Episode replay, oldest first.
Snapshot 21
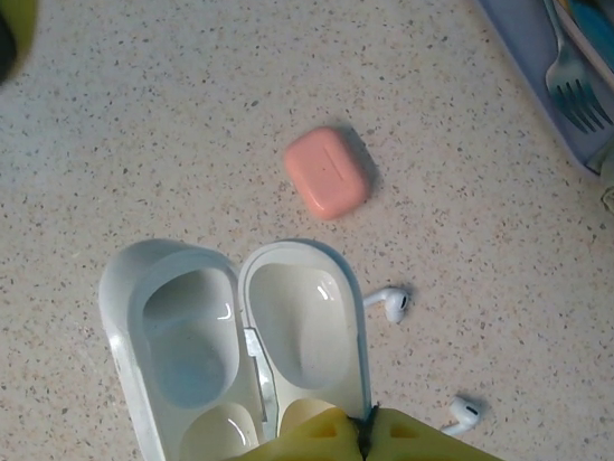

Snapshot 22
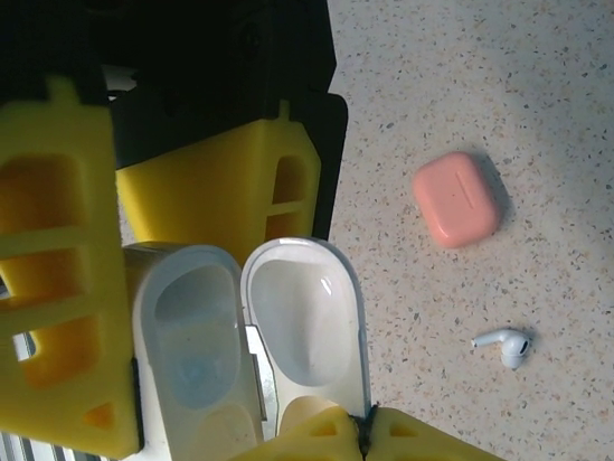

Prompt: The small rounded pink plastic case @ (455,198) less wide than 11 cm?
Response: Yes.

